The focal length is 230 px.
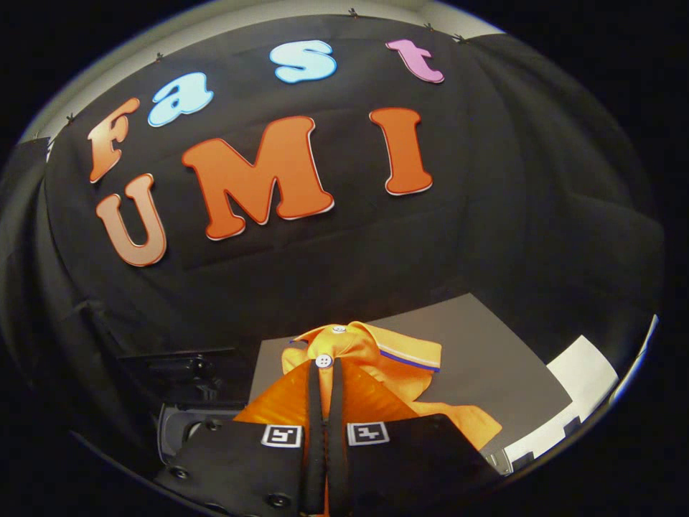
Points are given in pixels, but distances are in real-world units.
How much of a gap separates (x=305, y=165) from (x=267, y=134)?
15.7cm

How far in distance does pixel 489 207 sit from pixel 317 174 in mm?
655

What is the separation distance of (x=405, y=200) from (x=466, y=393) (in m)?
0.624

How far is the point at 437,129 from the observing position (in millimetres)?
612

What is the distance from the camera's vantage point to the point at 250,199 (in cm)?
60.0

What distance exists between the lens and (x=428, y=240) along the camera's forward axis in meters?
0.755

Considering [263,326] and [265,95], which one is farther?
[263,326]

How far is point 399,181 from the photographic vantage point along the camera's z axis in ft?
2.170

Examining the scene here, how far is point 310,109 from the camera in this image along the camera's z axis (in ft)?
1.724

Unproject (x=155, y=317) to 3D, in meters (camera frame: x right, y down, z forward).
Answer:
(-0.762, 0.277, 0.672)

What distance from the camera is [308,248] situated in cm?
69.4

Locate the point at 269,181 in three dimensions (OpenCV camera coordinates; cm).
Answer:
(-20.6, -25.0, 59.2)

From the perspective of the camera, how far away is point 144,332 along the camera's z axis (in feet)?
2.237

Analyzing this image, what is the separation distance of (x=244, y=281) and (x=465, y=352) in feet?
2.151

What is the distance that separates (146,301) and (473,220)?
1.312 metres

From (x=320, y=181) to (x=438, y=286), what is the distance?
60.5 cm

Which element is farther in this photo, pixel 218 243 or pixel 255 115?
pixel 218 243

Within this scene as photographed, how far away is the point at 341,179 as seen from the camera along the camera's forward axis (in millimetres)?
630

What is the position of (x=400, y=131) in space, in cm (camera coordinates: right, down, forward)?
(18.4, -45.0, 60.0)

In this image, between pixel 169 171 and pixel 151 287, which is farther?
pixel 151 287

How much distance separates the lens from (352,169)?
624 millimetres
